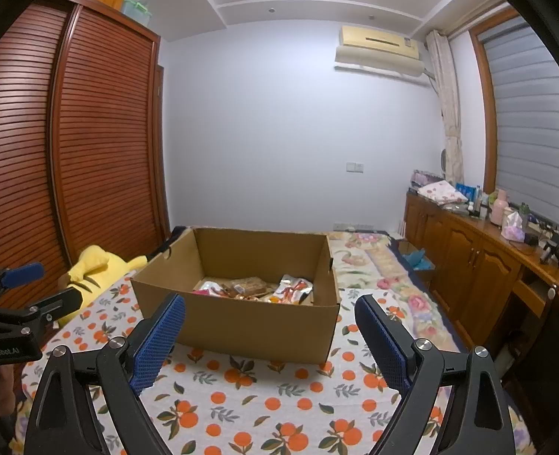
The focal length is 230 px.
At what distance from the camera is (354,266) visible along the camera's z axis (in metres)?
1.148

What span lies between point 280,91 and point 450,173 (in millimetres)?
1720

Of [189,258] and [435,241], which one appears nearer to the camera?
[189,258]

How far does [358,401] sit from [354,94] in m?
2.268

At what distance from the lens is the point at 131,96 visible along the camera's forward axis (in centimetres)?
90.0

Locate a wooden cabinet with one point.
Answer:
(477, 262)

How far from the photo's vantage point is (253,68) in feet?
5.952

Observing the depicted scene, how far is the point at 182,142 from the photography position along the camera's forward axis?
6.916 ft

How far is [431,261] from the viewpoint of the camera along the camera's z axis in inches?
62.28

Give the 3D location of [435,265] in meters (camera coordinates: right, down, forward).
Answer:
(1.253, 0.291, 1.504)

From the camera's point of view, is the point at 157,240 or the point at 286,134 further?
the point at 286,134

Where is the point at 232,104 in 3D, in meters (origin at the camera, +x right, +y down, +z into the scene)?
(-0.442, -1.187, 1.954)

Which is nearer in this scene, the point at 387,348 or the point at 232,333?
the point at 387,348

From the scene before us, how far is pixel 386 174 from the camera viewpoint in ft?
6.729

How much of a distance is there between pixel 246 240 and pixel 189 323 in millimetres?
238

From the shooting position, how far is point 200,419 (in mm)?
200

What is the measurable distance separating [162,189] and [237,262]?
2.018m

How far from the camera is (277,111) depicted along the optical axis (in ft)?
6.403
